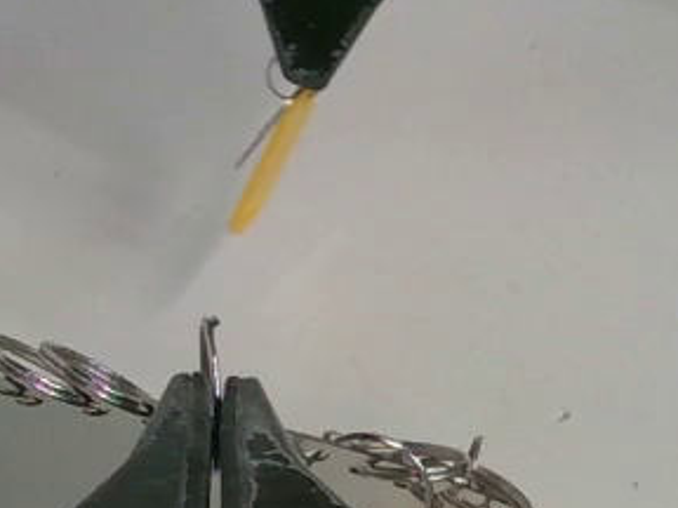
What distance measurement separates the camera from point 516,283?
0.334 metres

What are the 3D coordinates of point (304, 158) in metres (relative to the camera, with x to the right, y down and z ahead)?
(-0.013, -0.034, 0.364)

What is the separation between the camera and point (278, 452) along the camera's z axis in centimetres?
11.1

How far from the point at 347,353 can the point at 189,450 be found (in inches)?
8.21

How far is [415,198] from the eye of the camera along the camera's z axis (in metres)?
0.354

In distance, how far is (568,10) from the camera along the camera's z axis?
408mm

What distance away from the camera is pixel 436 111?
378mm

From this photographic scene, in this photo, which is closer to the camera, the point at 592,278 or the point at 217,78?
the point at 592,278

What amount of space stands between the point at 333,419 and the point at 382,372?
0.073 ft

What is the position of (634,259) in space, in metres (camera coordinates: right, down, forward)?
(0.094, 0.002, 0.340)

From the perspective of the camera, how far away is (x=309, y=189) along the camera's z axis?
0.355 m

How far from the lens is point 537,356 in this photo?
318mm

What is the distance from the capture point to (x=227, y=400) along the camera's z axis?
13.3 cm

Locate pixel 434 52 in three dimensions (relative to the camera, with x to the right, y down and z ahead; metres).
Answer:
(0.035, -0.076, 0.395)

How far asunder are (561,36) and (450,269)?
119 millimetres

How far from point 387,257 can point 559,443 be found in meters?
0.082

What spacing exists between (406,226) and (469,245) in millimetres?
22

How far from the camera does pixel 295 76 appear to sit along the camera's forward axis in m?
0.269
